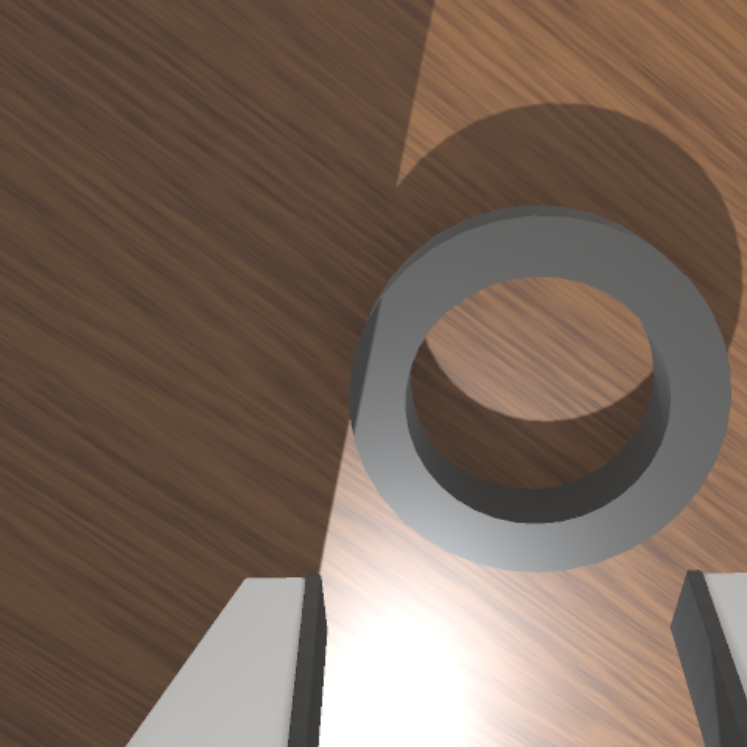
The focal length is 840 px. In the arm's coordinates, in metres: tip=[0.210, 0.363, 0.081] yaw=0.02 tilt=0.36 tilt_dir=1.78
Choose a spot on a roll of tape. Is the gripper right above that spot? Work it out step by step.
Roll of tape: at (589, 501)
Where the gripper would land: (482, 283)
Offset right in the image: about 0.033 m
Offset up in the image: about -0.065 m
Image right, in the arm's axes = (cos(yaw), sin(yaw)) = (cos(0.02), sin(0.02)) = (1.000, 0.020)
Image up, in the arm's axes = (-sin(yaw), cos(yaw)) = (-0.020, 1.000)
Move = offset right * image right + offset up * image up = 0.033 * (1.000, 0.020) + (-0.065) * (-0.020, 1.000) = (0.034, -0.064) m
Goal = tip + move = (0.210, 0.363) + (0.034, -0.064) = (0.244, 0.299) m
Length of the move = sqrt(0.034^2 + (-0.064)^2) = 0.072 m
Lined up (within 0.02 m)? 0.072 >= 0.02, so no
